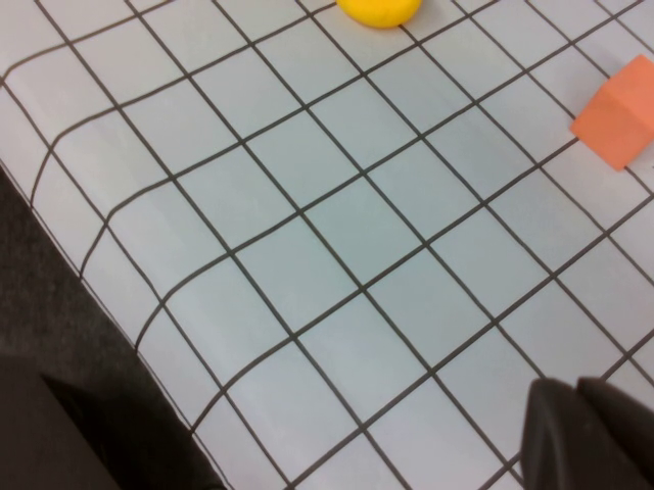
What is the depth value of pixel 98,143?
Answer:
30 cm.
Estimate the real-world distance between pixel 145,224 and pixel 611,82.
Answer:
24 cm.
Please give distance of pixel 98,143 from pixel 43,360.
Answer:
69 cm.
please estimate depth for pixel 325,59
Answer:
34 cm.
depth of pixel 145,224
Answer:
29 cm.
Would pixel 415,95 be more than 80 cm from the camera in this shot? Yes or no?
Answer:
No.
